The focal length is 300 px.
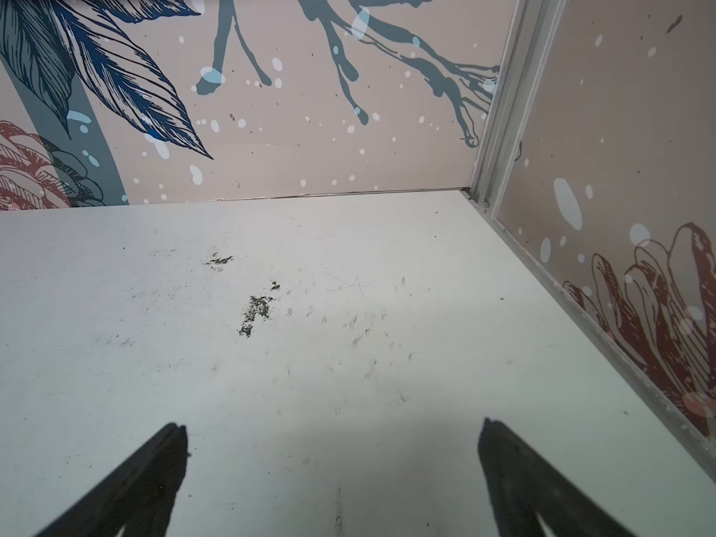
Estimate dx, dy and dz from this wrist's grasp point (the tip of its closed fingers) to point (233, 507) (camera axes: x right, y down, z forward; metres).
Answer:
(-0.061, 0.076, 0.070)

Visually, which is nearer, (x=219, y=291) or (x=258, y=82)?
(x=219, y=291)

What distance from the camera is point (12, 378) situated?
21.0cm

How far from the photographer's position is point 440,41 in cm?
39.7

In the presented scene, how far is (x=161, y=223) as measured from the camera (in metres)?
0.380

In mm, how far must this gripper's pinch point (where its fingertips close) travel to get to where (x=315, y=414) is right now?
123

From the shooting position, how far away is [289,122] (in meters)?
0.428

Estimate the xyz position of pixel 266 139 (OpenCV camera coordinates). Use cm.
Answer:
(-13.8, -17.9, 43.6)

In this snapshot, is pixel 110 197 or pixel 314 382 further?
pixel 110 197

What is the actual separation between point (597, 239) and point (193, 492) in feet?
1.341

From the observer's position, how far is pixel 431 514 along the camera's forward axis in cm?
17.1

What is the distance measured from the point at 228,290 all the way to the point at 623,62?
0.420 meters

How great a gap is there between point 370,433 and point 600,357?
0.195m

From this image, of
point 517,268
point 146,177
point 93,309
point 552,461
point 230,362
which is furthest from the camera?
point 146,177

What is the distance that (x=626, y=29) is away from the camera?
0.289 metres

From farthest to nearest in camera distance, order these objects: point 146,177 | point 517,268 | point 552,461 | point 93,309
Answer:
1. point 146,177
2. point 517,268
3. point 93,309
4. point 552,461

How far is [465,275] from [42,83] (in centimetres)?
56.9

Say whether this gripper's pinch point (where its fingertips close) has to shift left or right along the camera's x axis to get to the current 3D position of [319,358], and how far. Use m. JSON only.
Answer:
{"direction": "left", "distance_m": 0.023}

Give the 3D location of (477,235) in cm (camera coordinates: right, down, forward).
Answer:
(14.5, -3.9, 38.4)

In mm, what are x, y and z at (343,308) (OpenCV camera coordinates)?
(-14, 35, 283)

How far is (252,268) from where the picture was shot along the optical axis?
0.320 meters

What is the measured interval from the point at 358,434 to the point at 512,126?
435 millimetres

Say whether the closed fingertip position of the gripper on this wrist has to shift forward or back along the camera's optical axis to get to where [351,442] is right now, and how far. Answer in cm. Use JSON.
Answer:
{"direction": "forward", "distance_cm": 10.1}

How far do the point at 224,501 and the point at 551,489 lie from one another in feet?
0.561

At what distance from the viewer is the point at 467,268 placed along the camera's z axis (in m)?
0.336

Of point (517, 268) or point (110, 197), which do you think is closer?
point (517, 268)

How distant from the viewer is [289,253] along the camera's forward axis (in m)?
0.341
